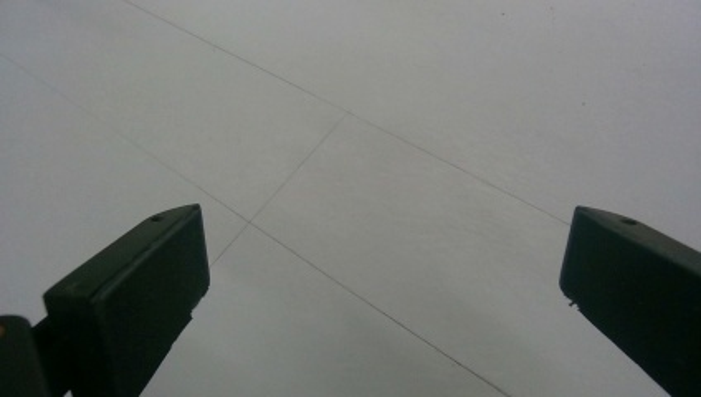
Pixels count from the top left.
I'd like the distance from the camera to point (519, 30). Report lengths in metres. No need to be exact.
0.26 meters.
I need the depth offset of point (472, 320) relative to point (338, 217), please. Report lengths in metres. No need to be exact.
-0.03 meters.
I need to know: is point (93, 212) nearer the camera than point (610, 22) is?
Yes.
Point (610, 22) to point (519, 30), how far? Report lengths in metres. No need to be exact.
0.07 meters.
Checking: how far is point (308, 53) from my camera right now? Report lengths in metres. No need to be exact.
0.25 meters.
